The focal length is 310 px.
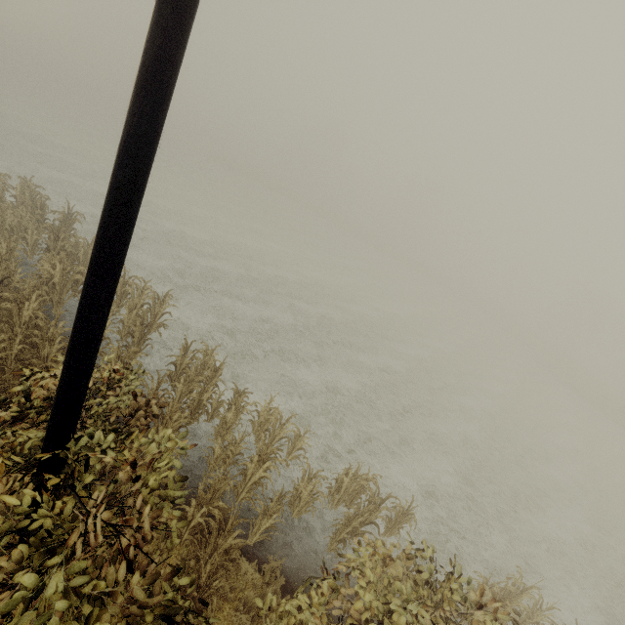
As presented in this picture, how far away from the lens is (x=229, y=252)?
72.9ft

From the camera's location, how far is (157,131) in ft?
7.77

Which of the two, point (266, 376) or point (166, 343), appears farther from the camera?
point (266, 376)

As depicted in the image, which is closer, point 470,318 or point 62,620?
point 62,620

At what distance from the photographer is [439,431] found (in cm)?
1457

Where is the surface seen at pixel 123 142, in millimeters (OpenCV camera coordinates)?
(-1408, -1270, 2328)

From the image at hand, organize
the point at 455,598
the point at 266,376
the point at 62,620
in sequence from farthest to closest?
the point at 266,376, the point at 455,598, the point at 62,620

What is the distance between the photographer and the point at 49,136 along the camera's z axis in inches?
1048

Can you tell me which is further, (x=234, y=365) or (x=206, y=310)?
(x=206, y=310)

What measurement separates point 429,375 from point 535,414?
10000 mm

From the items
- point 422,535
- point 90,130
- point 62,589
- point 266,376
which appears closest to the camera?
point 62,589

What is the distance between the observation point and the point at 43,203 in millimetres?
12305

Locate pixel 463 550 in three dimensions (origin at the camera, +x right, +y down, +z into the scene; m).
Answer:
(4.53, 7.15, 9.39)

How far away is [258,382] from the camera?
38.3 ft

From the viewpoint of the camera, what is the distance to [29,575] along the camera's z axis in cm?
253

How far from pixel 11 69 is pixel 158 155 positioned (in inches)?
1199

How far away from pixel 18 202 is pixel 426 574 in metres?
17.0
